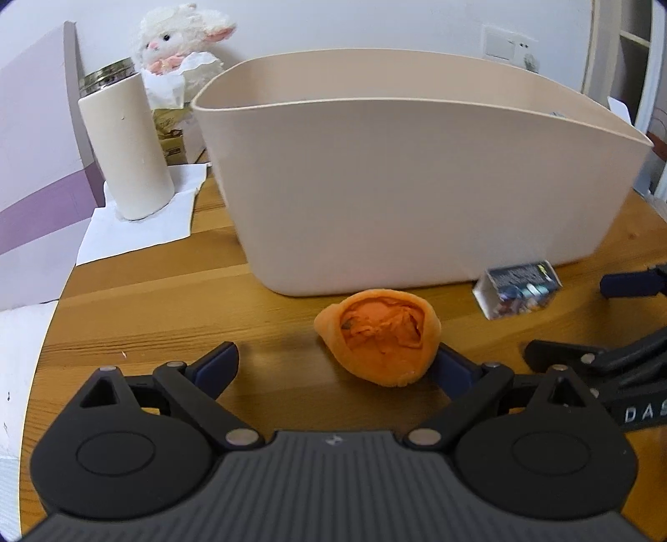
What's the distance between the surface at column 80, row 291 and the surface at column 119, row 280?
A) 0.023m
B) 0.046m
B
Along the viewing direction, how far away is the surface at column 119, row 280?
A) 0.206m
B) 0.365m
A
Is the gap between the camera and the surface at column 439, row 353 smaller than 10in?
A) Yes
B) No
A
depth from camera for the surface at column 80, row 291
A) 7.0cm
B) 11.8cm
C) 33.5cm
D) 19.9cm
D
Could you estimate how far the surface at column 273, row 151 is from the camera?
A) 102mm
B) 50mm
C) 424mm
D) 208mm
A
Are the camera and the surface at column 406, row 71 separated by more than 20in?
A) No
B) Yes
A
